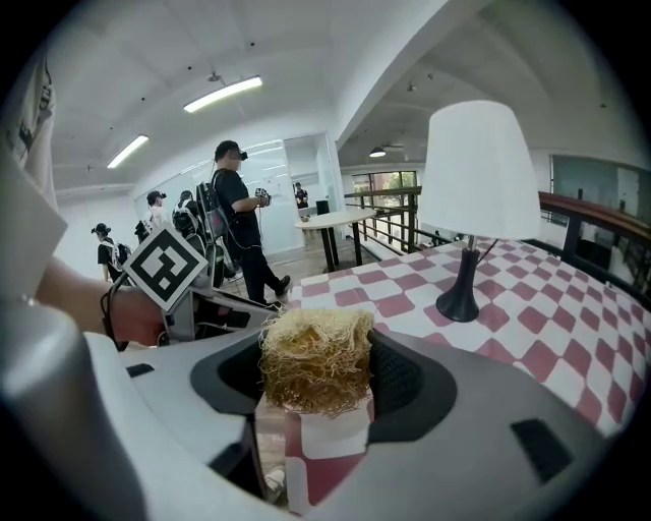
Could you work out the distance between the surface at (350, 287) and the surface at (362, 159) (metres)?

The estimated distance from the surface at (362, 159) to the surface at (350, 287) is 6.13 m.

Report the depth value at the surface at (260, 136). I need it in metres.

Along the camera's viewing axis, the surface at (260, 136) is 2.58 m out.

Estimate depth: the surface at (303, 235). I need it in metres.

The z-distance from the camera to the surface at (303, 235) is 3.54 m.

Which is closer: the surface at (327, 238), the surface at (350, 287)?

The surface at (327, 238) and the surface at (350, 287) differ in depth, and the closer of them is the surface at (350, 287).

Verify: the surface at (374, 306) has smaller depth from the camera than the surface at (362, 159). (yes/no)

Yes

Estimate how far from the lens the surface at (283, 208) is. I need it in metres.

The distance between the camera and the surface at (283, 208) comes out to 3.23 m.

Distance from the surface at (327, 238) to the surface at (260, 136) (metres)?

The estimated distance from the surface at (327, 238) to the surface at (260, 136) is 2.73 m.

